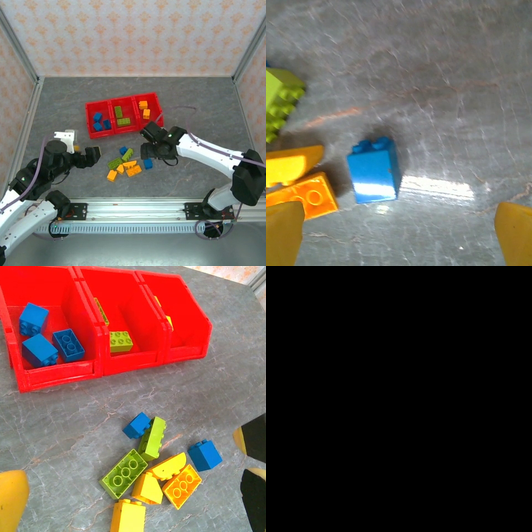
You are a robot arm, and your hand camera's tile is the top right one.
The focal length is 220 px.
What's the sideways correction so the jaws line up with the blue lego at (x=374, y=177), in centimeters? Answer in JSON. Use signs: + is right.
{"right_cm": -1.9}
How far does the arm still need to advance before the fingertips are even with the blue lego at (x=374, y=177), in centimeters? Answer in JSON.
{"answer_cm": 5.8}
